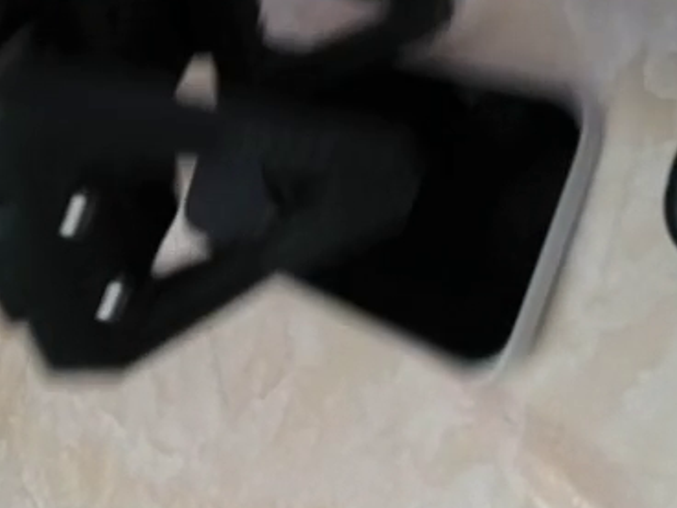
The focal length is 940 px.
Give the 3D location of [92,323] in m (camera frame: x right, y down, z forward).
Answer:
(-0.049, 0.014, 0.185)

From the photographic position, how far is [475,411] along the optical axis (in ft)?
0.765

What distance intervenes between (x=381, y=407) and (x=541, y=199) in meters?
0.074

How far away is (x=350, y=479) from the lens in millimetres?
261

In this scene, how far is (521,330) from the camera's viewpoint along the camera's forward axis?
0.224 meters

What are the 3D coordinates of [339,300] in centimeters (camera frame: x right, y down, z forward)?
(0.0, 1.3, 26.2)

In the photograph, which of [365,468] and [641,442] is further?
[365,468]

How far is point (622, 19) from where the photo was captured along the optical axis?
0.216m

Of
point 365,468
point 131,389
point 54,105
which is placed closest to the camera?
point 54,105

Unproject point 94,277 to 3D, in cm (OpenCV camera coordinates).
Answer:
(-4.8, 0.5, 18.3)

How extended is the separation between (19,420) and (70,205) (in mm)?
275

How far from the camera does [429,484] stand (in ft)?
0.788

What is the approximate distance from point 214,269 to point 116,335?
0.025 meters

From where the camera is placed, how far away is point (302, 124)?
0.564 ft

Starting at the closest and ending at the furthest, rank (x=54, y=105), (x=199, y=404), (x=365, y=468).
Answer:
1. (x=54, y=105)
2. (x=365, y=468)
3. (x=199, y=404)

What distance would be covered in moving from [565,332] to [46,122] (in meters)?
0.126

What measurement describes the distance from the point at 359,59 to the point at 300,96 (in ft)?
0.068

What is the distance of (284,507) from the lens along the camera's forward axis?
10.99 inches

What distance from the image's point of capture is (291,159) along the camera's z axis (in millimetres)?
172

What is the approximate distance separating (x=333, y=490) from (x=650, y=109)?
13.6cm

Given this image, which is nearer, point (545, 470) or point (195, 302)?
point (195, 302)

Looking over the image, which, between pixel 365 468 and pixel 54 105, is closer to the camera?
pixel 54 105

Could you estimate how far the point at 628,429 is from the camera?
0.202 m
